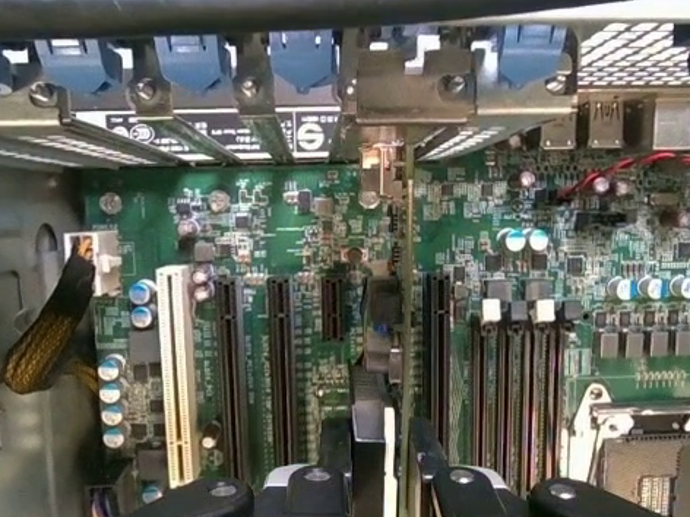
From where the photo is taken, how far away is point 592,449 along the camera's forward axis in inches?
9.26

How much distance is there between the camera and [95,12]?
71mm

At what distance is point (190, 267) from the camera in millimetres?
222

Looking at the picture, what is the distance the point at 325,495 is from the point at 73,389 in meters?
0.16

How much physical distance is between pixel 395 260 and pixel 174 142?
10.2 cm

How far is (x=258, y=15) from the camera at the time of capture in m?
0.07

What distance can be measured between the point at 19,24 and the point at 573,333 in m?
0.22

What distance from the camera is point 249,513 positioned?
3.92 inches

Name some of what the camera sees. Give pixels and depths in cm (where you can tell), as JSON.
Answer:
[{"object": "gpu", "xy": [410, 295]}, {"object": "CPU socket", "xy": [655, 463], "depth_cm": 23.9}, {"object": "green motherboard", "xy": [595, 322], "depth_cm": 23.5}]

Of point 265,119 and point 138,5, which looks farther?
point 265,119

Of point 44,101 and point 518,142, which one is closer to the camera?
point 44,101

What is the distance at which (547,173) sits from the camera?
0.23 metres

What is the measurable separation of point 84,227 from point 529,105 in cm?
18.5

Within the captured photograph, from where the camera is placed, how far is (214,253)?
0.23 metres

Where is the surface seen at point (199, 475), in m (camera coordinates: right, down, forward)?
(-0.059, 0.088, 0.227)

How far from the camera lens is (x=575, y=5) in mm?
74

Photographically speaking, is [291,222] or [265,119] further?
[291,222]

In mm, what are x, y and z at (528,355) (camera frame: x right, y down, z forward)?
(74, 39, 230)
